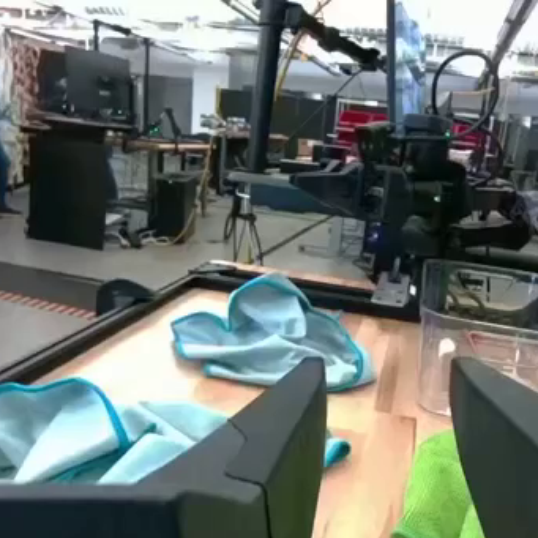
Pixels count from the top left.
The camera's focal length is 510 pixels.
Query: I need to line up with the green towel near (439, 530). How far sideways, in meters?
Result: right by 0.047 m
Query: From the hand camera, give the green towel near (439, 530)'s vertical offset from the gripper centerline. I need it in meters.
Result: down by 0.188 m
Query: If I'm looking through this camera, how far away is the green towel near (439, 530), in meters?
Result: 0.309 m
